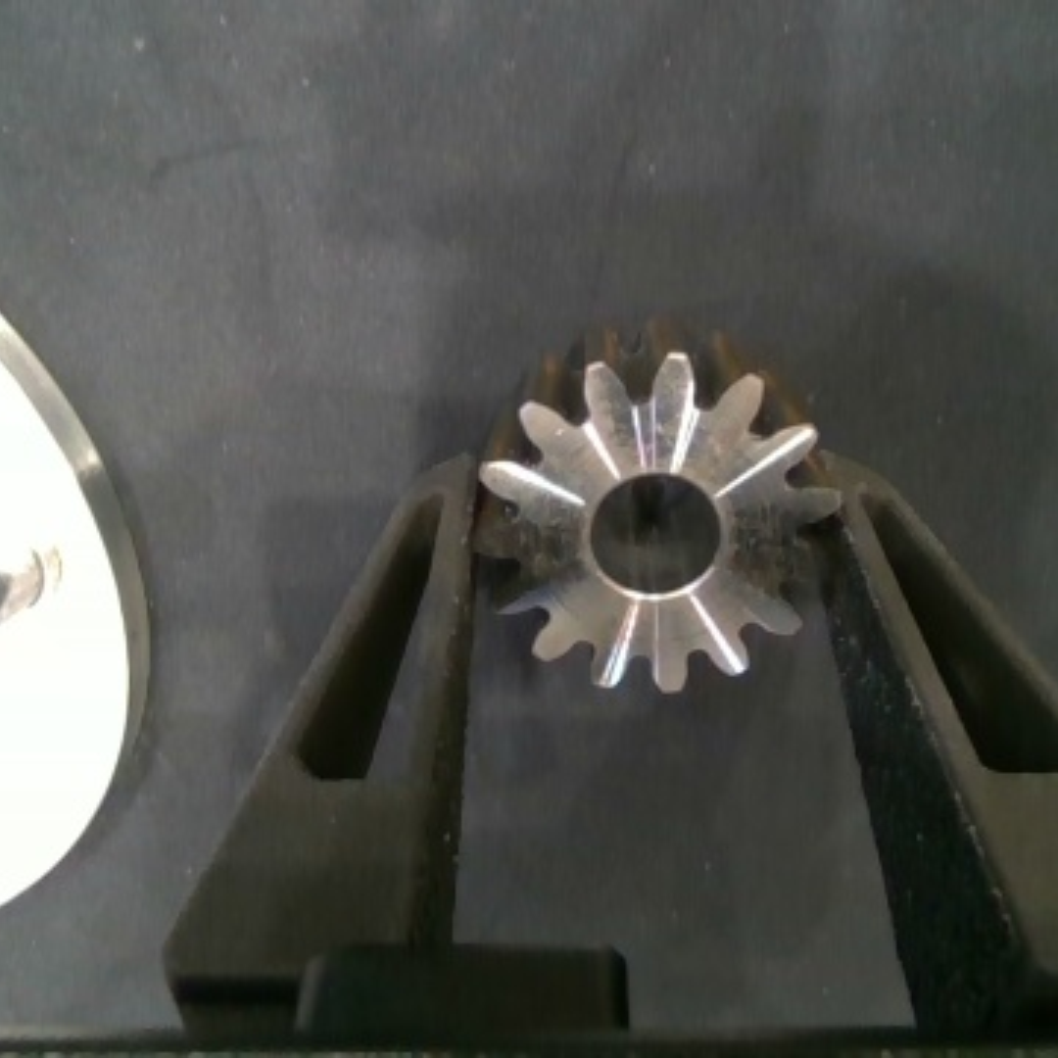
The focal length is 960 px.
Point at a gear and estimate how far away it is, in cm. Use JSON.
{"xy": [630, 574], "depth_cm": 11.7}
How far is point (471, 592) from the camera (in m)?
0.101
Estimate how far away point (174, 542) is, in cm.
13.8
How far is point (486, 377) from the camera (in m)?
0.126
